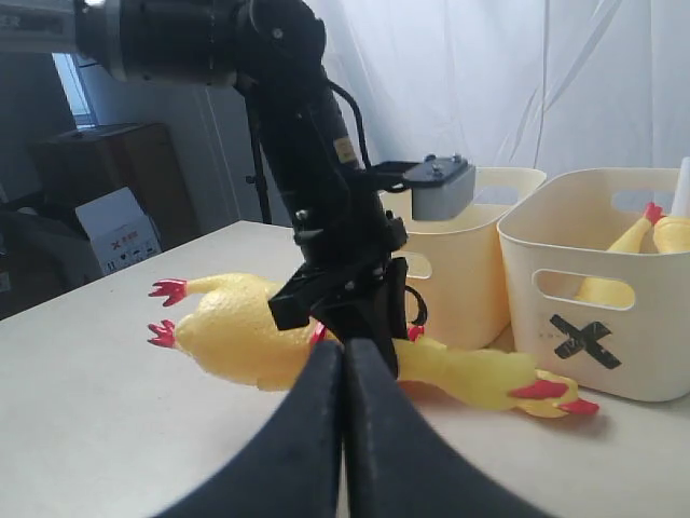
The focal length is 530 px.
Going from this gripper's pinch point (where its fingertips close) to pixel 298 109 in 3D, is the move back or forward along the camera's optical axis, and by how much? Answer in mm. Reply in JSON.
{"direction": "forward", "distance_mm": 191}

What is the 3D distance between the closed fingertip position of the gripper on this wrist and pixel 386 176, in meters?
0.225

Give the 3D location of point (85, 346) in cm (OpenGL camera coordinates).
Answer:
(-34.8, -15.0, -72.5)

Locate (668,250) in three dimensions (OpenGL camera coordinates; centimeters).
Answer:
(30.4, -1.4, -50.1)

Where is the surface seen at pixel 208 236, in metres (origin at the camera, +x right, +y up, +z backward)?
(-0.278, -0.001, -1.098)

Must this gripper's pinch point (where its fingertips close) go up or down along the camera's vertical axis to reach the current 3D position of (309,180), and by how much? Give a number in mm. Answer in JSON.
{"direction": "up", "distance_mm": 66}

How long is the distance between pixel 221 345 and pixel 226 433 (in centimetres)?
14.5

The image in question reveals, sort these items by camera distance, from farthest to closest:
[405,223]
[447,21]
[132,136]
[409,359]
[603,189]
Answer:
[132,136], [447,21], [405,223], [603,189], [409,359]

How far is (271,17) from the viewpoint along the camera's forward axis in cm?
29.3

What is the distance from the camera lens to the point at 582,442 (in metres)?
0.426

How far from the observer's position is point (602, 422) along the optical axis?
444 millimetres

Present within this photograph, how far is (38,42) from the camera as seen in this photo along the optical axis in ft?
0.935

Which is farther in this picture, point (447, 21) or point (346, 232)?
point (447, 21)

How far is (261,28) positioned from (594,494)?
0.381 meters

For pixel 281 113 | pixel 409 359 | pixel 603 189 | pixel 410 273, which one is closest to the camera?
pixel 281 113

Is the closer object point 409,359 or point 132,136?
point 409,359

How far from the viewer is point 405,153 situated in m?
1.061

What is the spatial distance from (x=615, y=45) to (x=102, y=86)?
2.274m

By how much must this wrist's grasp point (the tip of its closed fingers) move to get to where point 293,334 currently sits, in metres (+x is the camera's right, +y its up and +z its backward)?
(-0.036, -0.041, -0.277)

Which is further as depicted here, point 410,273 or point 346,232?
point 410,273

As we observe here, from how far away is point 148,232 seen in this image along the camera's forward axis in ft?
6.469

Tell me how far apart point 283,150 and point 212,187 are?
182.5 centimetres

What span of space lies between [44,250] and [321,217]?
6.584 ft

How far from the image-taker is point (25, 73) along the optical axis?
2.184 metres

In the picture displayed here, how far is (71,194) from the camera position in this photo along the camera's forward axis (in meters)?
2.157

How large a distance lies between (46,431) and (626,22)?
0.828 m

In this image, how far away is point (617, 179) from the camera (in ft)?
2.022
